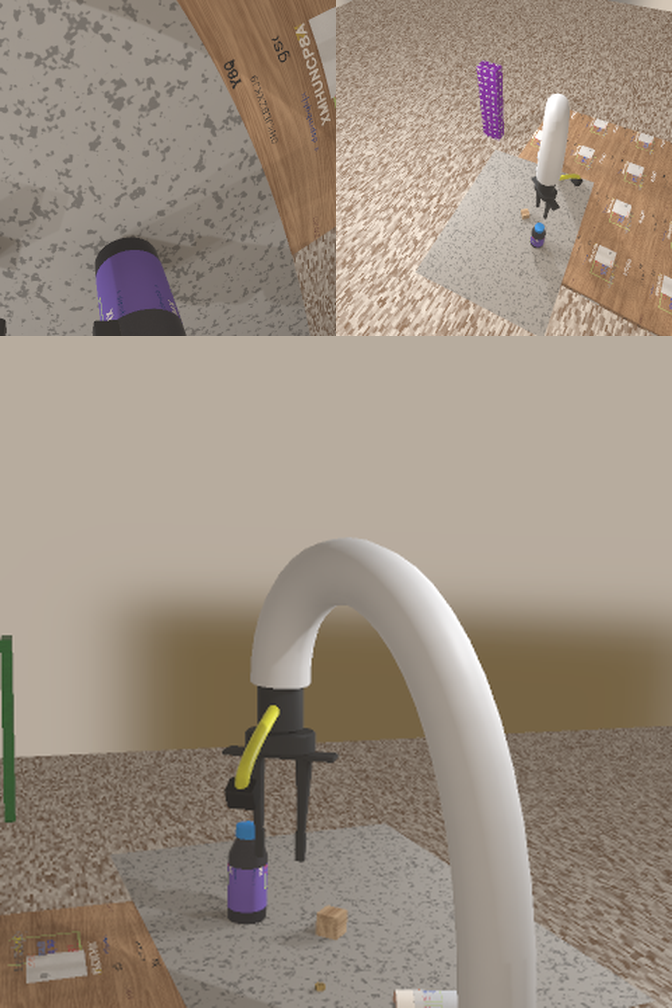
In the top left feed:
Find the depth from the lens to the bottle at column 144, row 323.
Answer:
6 in
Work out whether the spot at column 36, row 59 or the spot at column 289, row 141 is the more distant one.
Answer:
The spot at column 289, row 141
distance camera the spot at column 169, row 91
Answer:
8 in
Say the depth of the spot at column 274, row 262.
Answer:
11 in
